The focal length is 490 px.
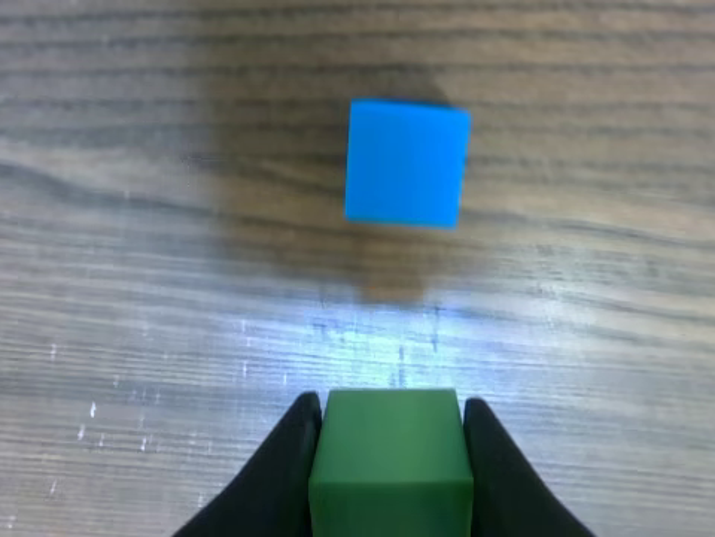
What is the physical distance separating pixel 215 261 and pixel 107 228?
0.102 feet

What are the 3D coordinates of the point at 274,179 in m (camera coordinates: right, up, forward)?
(-0.023, 0.024, 0.138)

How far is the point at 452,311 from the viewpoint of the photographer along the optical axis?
5.80 inches

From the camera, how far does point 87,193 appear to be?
14.2 centimetres

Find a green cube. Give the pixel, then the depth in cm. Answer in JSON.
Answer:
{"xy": [388, 451], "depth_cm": 8.0}

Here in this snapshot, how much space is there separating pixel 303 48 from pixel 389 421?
94mm

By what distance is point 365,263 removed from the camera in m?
0.144

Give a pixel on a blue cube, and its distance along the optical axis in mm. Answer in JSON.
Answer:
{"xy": [405, 161], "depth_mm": 106}

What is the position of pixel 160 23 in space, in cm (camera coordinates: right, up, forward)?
(-5.0, 6.2, 12.8)

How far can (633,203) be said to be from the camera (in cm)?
13.4

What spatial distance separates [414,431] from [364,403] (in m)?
0.013

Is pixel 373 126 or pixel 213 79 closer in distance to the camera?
pixel 373 126

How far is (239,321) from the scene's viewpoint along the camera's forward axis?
152 mm

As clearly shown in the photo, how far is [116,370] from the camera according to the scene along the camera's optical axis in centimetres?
16.0

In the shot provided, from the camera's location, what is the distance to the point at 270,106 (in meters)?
0.131

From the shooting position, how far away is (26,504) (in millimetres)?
181

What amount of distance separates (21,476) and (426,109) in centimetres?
18.3

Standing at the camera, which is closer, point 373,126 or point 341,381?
point 373,126

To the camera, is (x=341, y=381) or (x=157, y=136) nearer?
(x=157, y=136)
